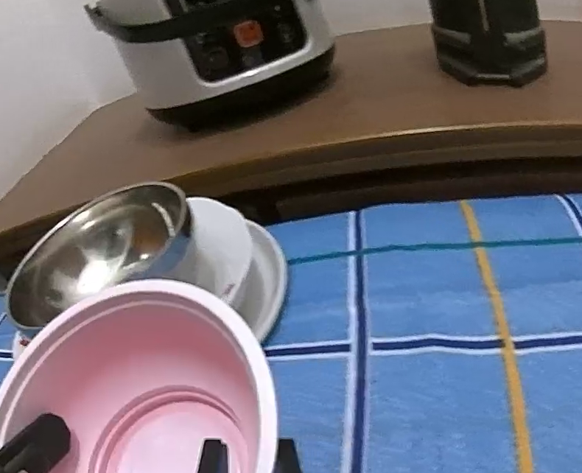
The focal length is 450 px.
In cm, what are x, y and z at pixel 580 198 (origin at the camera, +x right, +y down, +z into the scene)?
(21.6, -4.1, 28.8)

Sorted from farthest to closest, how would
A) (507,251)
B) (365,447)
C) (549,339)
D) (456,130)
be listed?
(456,130) > (507,251) > (549,339) > (365,447)

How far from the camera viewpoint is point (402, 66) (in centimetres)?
45.6

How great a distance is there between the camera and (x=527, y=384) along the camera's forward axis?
19.2cm

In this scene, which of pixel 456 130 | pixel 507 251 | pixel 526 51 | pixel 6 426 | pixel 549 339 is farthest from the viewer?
pixel 526 51

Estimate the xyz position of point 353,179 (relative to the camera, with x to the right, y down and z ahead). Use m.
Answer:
(0.050, -0.046, 0.355)

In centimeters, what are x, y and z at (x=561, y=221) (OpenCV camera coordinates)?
(18.6, -2.1, 27.3)

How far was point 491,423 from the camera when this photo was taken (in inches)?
7.11

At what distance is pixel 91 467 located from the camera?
0.490ft

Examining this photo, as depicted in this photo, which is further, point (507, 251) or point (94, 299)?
point (507, 251)

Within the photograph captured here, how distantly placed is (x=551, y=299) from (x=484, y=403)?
80 mm

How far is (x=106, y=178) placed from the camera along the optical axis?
422mm

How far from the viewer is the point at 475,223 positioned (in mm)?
289

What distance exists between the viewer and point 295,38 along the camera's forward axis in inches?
15.31

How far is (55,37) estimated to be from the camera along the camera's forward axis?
25.97 inches

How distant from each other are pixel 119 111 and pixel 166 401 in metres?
0.597

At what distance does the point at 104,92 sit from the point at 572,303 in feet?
2.536

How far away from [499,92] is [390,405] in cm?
29.3

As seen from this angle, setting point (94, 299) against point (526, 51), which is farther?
point (526, 51)

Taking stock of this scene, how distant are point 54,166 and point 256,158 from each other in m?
0.348

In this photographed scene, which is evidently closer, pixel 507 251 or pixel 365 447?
pixel 365 447

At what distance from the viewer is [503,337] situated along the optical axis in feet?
0.707

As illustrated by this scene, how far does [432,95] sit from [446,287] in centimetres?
20.0
